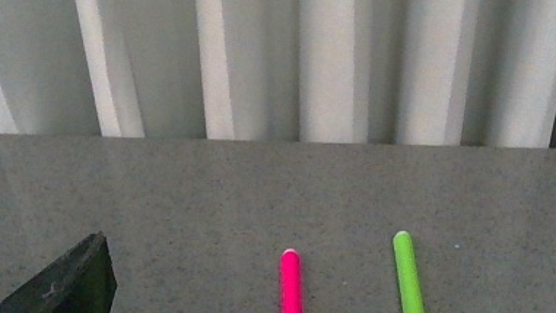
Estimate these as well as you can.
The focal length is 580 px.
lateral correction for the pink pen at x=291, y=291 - left: 1.1 cm
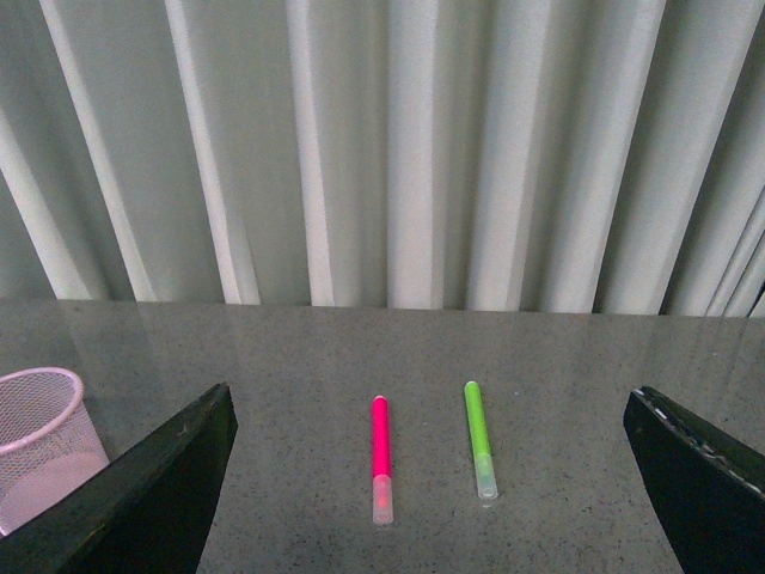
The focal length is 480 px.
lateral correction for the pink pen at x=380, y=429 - left: 1.1 cm
